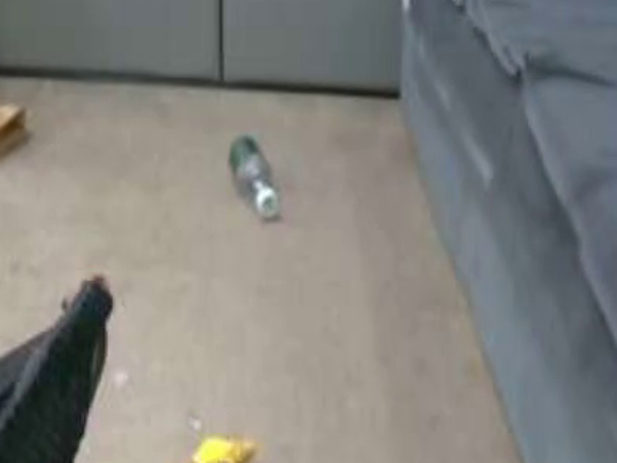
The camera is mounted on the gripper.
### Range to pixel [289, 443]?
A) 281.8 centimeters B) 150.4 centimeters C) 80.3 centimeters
C

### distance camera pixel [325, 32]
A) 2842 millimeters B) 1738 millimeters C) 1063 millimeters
B

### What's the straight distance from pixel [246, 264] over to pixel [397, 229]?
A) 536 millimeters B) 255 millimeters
B

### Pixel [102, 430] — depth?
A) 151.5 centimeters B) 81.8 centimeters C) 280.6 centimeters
B

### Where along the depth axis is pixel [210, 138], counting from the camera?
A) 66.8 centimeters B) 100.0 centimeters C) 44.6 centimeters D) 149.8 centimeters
D

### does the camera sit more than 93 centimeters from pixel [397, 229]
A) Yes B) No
A

